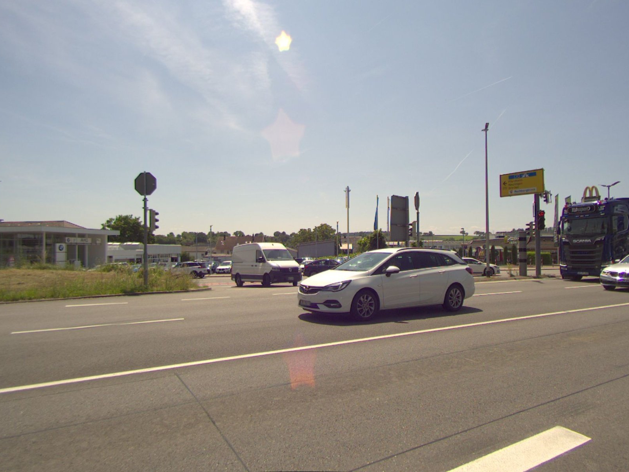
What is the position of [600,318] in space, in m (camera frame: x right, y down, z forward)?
(5.61, 1.56, 7.69)

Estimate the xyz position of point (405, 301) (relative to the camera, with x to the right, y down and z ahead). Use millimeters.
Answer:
(1991, 1385, 8510)

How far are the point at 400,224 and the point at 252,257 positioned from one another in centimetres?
980

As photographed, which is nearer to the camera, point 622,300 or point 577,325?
point 577,325

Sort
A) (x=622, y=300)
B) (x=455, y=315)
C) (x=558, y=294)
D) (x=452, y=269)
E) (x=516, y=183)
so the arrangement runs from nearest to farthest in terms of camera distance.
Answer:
(x=455, y=315), (x=452, y=269), (x=622, y=300), (x=558, y=294), (x=516, y=183)

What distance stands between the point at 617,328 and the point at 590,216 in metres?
15.4

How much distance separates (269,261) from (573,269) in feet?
51.7

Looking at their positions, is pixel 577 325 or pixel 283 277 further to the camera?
pixel 283 277

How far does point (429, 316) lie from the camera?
8000 millimetres

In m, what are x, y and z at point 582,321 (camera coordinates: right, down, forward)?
(5.07, 1.56, 7.43)

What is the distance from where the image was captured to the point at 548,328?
6.86m

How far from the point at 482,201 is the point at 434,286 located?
54.1 ft

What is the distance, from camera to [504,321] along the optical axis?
24.0ft

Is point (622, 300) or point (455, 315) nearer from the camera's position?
point (455, 315)

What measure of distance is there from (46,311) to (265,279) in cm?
1291

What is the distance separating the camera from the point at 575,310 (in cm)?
873

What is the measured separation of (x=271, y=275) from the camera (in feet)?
69.1

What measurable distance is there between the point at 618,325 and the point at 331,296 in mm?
5258

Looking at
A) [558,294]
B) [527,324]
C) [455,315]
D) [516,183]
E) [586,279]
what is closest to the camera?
[527,324]

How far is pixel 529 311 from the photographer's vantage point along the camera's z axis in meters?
8.60

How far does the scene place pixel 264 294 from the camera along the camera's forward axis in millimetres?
12285

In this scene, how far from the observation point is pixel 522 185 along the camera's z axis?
2405 centimetres

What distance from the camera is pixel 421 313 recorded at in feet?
27.5
